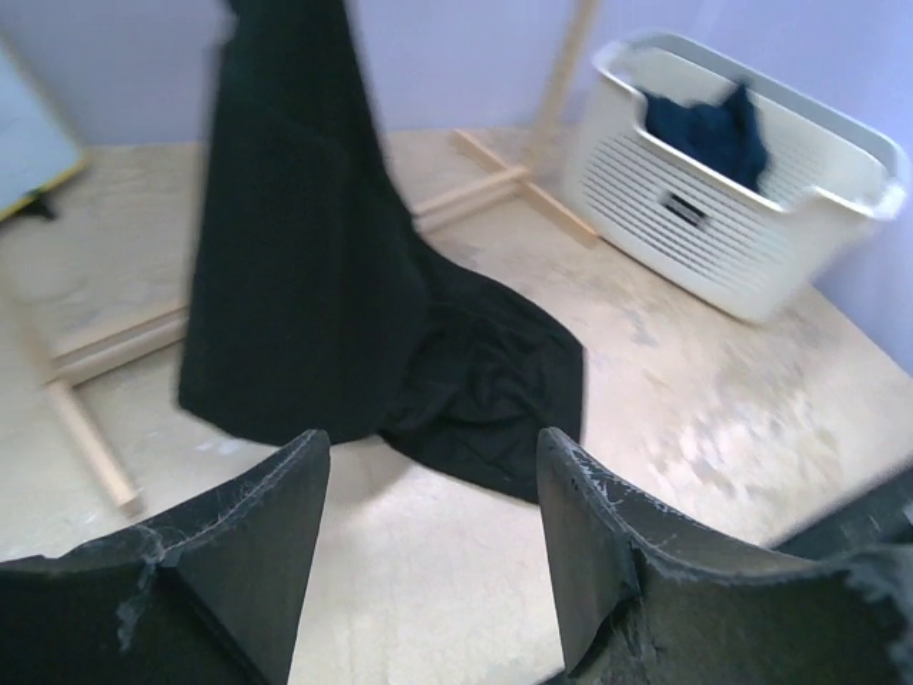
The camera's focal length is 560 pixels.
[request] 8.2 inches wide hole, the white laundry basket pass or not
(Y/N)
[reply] N
